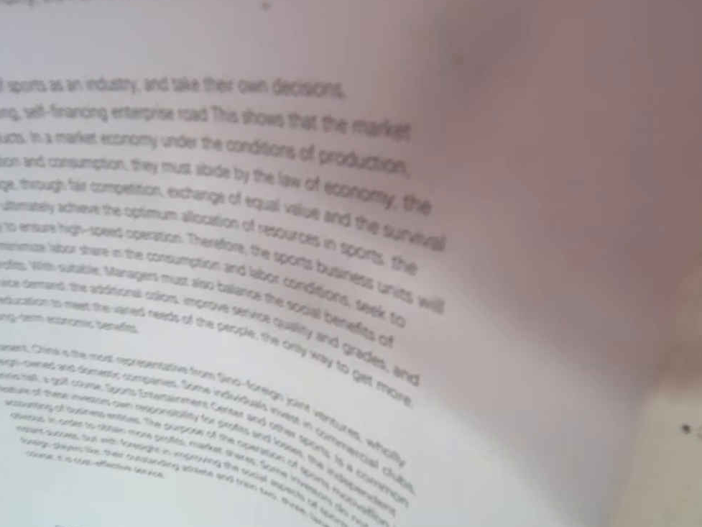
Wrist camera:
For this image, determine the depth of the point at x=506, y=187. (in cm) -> Approx. 9.8 centimeters.
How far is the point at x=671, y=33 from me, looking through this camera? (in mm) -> Approx. 84 millimeters.
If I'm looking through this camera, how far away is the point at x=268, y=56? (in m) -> Approx. 0.096 meters.
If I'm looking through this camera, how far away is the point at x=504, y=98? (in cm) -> Approx. 9.2 centimeters.
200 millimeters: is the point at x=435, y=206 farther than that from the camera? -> No.
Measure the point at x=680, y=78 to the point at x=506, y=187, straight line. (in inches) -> Approx. 1.3 inches.
